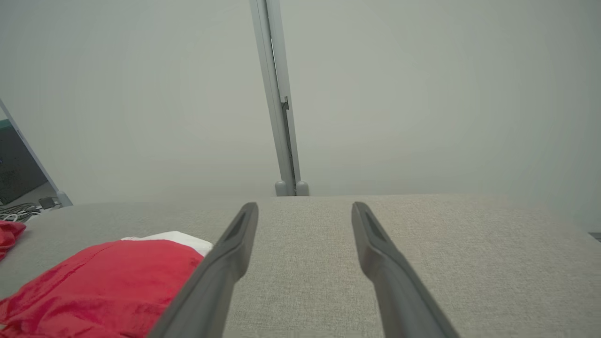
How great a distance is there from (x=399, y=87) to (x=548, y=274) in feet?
1.578

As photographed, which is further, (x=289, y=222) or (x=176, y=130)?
(x=176, y=130)

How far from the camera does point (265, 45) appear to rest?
58.5 cm

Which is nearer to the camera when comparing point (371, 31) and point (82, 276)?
point (82, 276)

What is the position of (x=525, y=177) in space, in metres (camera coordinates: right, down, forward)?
(0.625, -0.026, 0.618)

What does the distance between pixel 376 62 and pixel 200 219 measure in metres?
0.527

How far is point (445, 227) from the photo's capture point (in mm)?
314

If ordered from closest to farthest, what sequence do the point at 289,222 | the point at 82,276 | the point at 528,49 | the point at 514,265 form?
1. the point at 82,276
2. the point at 514,265
3. the point at 289,222
4. the point at 528,49

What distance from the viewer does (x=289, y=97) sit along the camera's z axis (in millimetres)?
632

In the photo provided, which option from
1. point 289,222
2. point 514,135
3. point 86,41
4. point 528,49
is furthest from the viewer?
point 86,41

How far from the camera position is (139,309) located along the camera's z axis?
0.189 metres

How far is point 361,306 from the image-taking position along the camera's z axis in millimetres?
222

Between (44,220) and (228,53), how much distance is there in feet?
1.874

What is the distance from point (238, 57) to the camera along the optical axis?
60.7 cm

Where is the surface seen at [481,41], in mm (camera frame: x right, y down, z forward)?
(401, -323, 493)

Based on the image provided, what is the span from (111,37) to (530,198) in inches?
40.87

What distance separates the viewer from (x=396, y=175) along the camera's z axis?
0.691m

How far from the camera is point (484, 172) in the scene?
63.4 centimetres

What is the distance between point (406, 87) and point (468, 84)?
0.140 metres

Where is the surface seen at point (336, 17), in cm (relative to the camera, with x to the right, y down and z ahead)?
(8.3, -38.9, 52.2)

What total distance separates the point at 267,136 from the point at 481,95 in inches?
22.23

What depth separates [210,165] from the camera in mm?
786

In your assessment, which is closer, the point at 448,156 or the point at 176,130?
the point at 448,156
